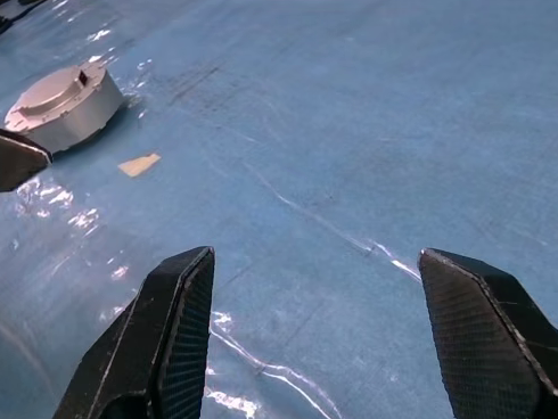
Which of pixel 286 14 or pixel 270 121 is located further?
pixel 286 14

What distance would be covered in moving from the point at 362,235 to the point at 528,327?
0.138 m

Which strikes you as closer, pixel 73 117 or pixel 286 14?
pixel 73 117

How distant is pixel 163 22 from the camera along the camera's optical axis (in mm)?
537

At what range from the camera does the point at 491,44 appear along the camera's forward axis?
28.5 centimetres

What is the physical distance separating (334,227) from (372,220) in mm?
18

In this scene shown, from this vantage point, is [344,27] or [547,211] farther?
[344,27]

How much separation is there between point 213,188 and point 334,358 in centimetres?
13.4

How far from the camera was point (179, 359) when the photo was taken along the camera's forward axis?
70 mm

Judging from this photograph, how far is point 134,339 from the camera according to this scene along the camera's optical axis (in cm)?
6.7

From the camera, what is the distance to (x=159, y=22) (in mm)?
541

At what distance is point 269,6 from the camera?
0.458 meters

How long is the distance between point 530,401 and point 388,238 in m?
0.140

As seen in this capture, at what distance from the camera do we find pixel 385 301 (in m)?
0.179

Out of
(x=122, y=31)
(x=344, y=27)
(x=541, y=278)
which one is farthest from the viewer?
(x=122, y=31)

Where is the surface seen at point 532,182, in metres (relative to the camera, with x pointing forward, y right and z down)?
(0.199, 0.110, -0.012)

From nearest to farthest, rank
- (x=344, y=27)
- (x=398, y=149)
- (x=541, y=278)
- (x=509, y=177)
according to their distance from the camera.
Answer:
1. (x=541, y=278)
2. (x=509, y=177)
3. (x=398, y=149)
4. (x=344, y=27)

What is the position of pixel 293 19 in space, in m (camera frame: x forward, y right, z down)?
(0.414, 0.013, -0.172)

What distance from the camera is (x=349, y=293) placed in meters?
0.187

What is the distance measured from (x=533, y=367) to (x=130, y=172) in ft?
0.947

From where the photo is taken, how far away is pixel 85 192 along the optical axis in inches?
12.23

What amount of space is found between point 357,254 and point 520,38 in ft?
0.611

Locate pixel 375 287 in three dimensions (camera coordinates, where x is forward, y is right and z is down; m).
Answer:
(0.185, 0.039, 0.032)
